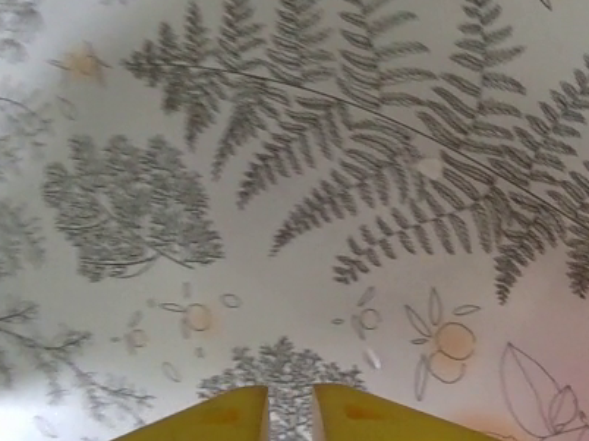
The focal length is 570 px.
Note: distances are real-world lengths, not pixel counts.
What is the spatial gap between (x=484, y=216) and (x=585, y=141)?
0.03 metres

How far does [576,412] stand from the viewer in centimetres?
15.2

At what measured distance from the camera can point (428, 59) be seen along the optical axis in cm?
15.7

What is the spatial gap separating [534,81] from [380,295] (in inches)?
2.83

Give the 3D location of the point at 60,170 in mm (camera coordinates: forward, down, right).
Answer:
(206, -18, -85)

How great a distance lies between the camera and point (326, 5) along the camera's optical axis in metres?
0.17

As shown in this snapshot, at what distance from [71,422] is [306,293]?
10.9 centimetres

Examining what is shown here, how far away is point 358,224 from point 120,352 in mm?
98

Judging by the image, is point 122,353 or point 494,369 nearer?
point 494,369

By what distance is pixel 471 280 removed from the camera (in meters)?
0.16

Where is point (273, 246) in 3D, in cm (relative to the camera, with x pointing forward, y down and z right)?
(17.8, 0.8, -0.7)

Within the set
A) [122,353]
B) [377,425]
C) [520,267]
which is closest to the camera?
[377,425]

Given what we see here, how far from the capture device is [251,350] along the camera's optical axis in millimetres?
184

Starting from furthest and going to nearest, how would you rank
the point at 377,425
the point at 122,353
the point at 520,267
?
the point at 122,353
the point at 520,267
the point at 377,425

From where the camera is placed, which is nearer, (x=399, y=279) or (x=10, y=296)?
(x=399, y=279)

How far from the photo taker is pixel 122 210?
0.20 metres

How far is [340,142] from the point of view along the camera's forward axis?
16.8cm

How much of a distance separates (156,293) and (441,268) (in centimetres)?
9.5

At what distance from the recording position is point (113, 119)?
0.641 feet

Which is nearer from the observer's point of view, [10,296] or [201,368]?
[201,368]

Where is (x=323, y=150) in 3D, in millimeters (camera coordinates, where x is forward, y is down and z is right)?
(170, -21, 8)

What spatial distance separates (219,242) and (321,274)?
3.6 centimetres

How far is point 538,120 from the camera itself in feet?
0.49
